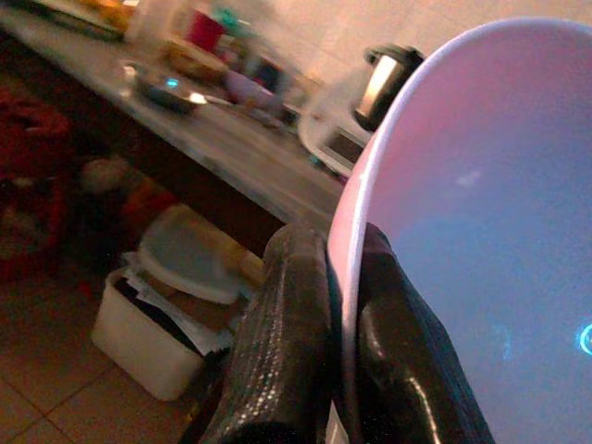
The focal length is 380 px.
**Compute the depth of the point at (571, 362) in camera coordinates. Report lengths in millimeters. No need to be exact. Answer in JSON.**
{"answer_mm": 136}

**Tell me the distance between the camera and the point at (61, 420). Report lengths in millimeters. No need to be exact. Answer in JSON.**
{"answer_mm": 825}

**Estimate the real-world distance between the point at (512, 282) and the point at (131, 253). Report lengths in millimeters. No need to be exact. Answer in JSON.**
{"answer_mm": 974}

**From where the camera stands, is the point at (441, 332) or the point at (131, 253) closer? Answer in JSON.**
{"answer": "point at (441, 332)"}

